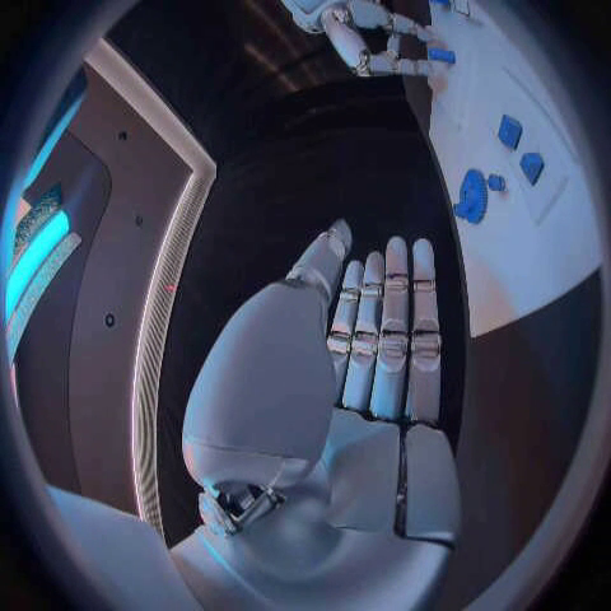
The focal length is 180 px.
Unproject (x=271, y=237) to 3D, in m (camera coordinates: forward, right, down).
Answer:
(0.899, -0.193, -0.294)

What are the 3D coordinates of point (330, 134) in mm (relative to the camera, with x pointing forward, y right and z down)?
(980, 165, -966)

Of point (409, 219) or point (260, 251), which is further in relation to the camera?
point (260, 251)

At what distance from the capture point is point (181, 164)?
126.4 centimetres

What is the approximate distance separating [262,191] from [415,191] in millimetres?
939

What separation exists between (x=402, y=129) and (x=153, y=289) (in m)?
2.075

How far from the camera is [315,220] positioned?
2.663ft

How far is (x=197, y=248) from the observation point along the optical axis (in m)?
1.229

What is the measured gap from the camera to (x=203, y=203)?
1.455 meters

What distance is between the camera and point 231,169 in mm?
1423

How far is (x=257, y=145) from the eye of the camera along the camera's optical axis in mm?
1357

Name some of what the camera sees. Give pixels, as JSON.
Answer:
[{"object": "board", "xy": [535, 243]}]

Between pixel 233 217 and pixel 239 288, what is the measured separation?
52.4cm

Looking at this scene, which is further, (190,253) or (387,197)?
(190,253)

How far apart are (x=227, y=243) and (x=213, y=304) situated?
34.8cm

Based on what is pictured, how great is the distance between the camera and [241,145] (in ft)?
4.843

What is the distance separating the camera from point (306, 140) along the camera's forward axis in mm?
1062

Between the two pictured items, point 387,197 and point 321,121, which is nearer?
point 387,197
